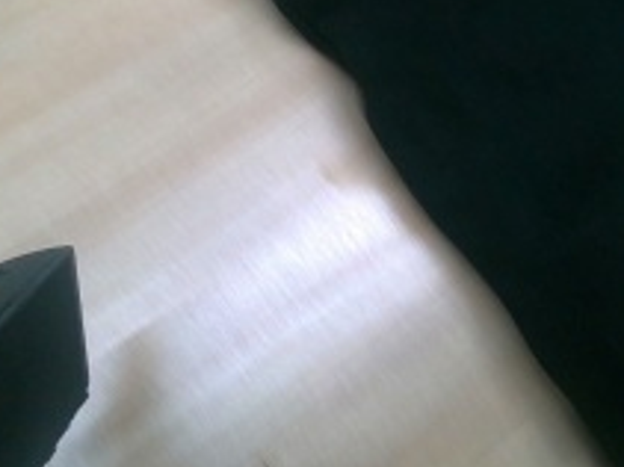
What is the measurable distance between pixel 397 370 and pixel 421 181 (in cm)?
3.5

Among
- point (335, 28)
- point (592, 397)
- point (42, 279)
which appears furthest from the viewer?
point (335, 28)

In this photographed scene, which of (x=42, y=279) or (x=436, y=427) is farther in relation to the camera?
(x=436, y=427)

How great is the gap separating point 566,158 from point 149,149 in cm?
8.2

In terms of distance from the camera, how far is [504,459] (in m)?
0.114

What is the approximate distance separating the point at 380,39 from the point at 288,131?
26mm

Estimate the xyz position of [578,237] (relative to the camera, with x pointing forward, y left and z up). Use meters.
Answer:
(0.112, -0.046, -0.001)

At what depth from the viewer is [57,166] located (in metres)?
0.130

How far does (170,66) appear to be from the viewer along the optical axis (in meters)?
0.140

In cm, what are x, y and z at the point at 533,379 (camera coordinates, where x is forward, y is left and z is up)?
(11.5, -3.9, -2.6)

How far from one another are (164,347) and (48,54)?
7.1cm

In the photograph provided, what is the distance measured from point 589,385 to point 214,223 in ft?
0.240

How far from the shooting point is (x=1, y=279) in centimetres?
7.8

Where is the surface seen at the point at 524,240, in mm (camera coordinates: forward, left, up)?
(112, -37, -1)

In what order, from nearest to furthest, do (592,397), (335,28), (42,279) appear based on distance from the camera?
(42,279), (592,397), (335,28)

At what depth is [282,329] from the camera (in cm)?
12.0

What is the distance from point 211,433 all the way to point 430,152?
0.213 feet

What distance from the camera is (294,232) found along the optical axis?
0.418ft

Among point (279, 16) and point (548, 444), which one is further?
point (279, 16)

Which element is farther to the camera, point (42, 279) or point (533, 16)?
point (533, 16)

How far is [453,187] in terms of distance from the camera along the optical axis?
118mm

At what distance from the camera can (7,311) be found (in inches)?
2.77

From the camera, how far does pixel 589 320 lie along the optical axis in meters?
0.104
